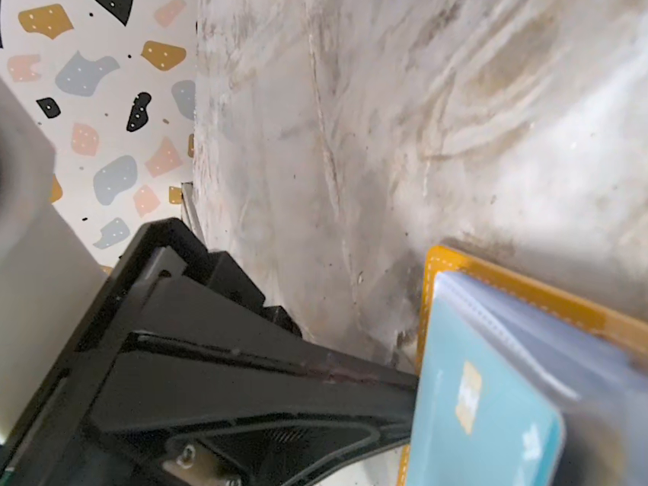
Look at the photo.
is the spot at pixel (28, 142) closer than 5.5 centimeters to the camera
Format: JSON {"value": false}
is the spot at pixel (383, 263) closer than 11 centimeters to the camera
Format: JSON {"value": false}
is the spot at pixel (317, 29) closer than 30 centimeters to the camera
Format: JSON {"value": true}
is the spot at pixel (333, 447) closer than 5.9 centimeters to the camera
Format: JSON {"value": false}
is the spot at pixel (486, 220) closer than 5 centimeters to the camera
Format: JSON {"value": false}
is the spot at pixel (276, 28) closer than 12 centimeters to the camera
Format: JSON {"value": false}
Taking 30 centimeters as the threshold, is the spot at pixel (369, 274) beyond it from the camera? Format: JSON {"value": false}
